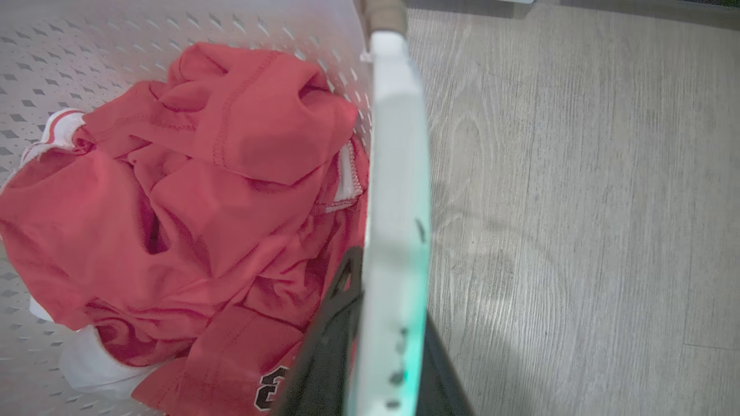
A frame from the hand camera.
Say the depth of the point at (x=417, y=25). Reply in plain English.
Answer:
The point at (x=417, y=25) has a depth from the camera of 322 millimetres.
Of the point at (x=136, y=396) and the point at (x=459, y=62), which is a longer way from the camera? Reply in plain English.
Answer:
Looking at the point at (x=136, y=396) and the point at (x=459, y=62), the one further back is the point at (x=459, y=62).
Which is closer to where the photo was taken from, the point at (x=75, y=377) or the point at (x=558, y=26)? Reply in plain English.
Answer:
In the comparison between the point at (x=75, y=377) and the point at (x=558, y=26), the closer to the camera is the point at (x=75, y=377).
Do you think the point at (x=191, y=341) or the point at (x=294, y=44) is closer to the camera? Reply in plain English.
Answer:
Out of the point at (x=191, y=341) and the point at (x=294, y=44), closest to the camera is the point at (x=294, y=44).
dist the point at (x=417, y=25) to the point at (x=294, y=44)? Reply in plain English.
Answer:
The real-world distance between the point at (x=417, y=25) and the point at (x=294, y=44) is approximately 240 millimetres.
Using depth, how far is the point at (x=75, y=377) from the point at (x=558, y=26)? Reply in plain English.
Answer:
Measured in 3D, the distance from the point at (x=75, y=377) to the point at (x=558, y=26) is 514 millimetres.
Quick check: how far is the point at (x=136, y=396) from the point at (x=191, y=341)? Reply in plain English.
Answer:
The vector from the point at (x=136, y=396) to the point at (x=191, y=341) has a length of 37 millimetres.
